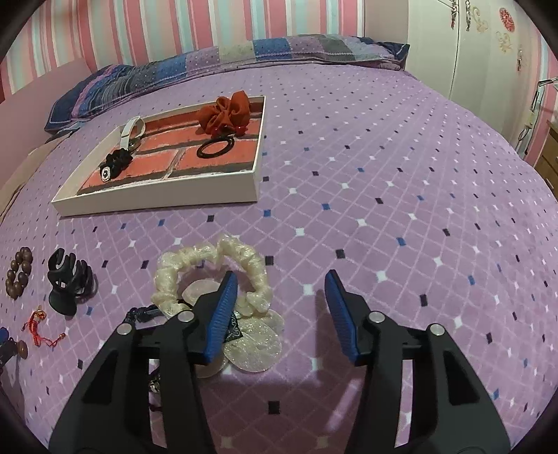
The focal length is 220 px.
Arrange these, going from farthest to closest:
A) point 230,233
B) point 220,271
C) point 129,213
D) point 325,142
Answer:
point 325,142, point 129,213, point 230,233, point 220,271

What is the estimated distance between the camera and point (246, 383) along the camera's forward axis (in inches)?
3.85

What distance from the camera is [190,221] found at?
0.189 metres

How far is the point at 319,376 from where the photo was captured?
0.321 ft

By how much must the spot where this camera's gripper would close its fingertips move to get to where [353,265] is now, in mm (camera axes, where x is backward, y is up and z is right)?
(-17, 5, 53)

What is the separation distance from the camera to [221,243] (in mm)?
138

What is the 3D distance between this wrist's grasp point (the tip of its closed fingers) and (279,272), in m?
0.021

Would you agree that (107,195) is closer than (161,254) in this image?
No

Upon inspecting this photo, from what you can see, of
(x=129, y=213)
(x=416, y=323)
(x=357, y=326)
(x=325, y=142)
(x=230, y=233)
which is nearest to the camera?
(x=357, y=326)

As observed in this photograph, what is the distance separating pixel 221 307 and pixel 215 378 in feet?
0.185

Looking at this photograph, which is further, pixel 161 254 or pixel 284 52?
pixel 284 52

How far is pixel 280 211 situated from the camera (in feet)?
0.630

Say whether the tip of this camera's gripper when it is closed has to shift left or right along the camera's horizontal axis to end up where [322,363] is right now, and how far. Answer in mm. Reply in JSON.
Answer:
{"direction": "right", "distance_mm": 24}

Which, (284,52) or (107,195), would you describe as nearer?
(107,195)

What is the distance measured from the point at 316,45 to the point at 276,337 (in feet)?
3.780

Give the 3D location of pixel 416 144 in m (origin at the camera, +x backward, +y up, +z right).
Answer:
(-0.264, 0.120, 0.211)

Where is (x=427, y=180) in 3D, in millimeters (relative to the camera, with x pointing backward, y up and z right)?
(-206, 50, 174)

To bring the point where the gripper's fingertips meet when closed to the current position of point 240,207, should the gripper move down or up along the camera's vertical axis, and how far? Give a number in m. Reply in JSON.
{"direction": "up", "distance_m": 0.051}

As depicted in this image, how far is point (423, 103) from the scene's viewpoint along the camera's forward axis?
1.372 feet

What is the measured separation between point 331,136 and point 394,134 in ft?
0.357

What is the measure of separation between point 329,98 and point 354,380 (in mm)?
475

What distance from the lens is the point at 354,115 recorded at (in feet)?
1.083

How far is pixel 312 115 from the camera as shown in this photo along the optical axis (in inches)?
13.21

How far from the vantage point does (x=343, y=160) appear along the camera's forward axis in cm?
23.8

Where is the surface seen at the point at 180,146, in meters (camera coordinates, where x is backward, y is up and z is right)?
(-0.293, 0.116, -0.149)

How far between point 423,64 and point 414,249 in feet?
4.285

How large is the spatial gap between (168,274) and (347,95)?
1.634 feet
